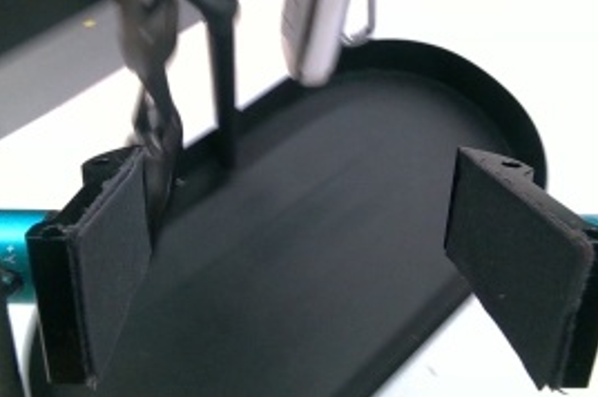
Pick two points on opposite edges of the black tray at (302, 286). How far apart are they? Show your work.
Physical span: about 15.2 cm
Edges: (182, 183), (405, 358)
Span in pixels = sqrt((405 - 182)^2 + (358 - 183)^2) = 283 px
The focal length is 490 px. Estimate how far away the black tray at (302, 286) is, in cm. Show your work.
Depth = focal length * physical span / span in pixels = 490 * 15.2 / 283 = 26.3 cm
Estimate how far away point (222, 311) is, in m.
0.253
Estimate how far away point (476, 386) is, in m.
0.234
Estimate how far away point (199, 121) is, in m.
0.329
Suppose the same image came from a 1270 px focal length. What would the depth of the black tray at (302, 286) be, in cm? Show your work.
Depth = focal length * physical span / span in pixels = 1270 * 15.2 / 283 = 68.2 cm
